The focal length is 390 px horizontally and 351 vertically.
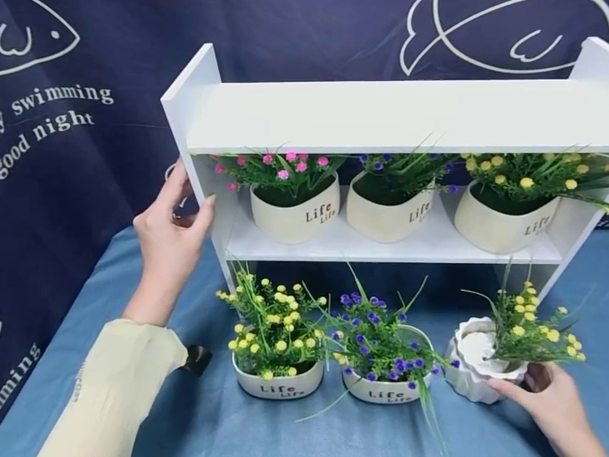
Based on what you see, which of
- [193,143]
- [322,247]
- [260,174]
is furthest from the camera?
[322,247]

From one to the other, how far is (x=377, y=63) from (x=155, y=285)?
379mm

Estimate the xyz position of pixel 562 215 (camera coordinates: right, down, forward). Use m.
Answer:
(0.301, -0.017, 0.451)

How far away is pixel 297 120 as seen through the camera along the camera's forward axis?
386 millimetres

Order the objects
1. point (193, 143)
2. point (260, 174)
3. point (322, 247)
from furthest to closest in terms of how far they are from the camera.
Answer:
point (322, 247)
point (260, 174)
point (193, 143)

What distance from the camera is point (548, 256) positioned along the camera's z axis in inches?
17.71

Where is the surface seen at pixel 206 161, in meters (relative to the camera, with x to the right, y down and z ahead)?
(-0.098, -0.074, 0.390)

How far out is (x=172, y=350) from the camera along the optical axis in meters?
0.375

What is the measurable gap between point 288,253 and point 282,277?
195 mm

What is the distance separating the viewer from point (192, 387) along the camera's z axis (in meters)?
0.541

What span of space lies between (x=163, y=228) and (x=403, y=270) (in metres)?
0.387

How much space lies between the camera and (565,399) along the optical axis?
0.417 metres

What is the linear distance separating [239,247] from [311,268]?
20.0 cm

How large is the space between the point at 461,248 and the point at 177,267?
0.322 m

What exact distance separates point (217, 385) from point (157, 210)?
0.985 feet

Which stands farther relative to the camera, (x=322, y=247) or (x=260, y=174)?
(x=322, y=247)

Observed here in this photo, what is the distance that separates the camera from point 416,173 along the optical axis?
1.355 feet

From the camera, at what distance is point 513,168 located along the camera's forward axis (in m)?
0.394

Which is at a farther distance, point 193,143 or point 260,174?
point 260,174

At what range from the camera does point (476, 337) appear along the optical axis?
1.709 feet

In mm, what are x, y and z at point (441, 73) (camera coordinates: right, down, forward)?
(172, -216, 476)

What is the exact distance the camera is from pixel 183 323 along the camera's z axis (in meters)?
0.620
